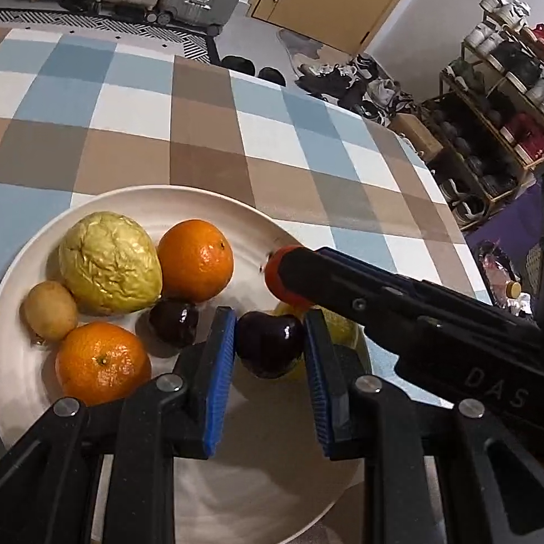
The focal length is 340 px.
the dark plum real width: 1 inch
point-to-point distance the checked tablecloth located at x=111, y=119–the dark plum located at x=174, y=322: 7 inches
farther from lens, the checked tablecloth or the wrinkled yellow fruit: the checked tablecloth
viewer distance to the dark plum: 6 inches
